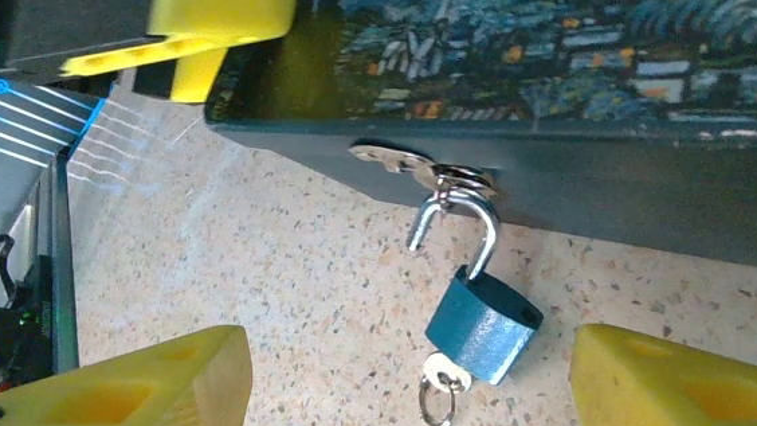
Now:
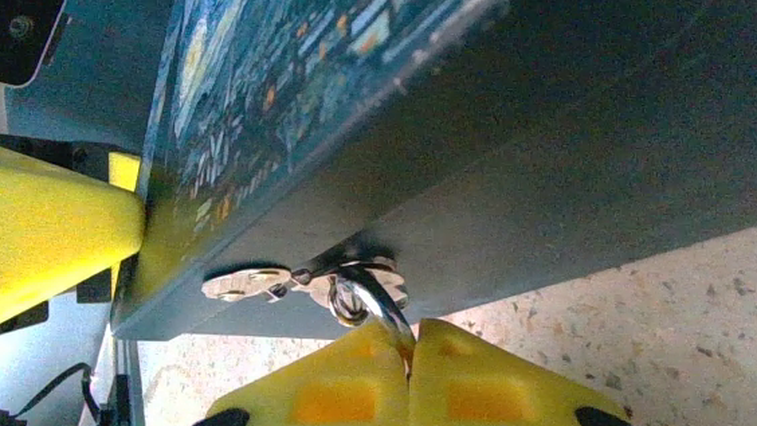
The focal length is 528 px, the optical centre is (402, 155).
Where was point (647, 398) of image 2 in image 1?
[687, 322]
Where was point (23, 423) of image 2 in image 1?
out of view
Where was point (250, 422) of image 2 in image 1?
on the gripper
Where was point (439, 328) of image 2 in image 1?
on the gripper
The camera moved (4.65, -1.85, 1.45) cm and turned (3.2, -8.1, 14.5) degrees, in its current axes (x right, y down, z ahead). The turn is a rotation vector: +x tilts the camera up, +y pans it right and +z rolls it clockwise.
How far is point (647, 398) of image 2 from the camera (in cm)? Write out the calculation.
In image 1: (687, 322)
Lens distortion: small
Corrected for the turn = (687, 322) rotated by (-3.2, 8.1, -14.5) degrees = (840, 277)
Disparity in x = 840 − 647 = 193 px
Pixels from centre = 840 − 402 = 438 px
Depth = (focal length × move right − pixels from centre × move ahead) / disparity = (528 × 4.65 − 438 × 1.45) / 193 = (2455.2 − 635.1) / 193 = 1820.1 / 193 = 9.4 cm
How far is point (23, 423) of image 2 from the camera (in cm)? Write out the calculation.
In image 1: out of view, so can't triangulate
Estimated depth ≈ 40.8 cm
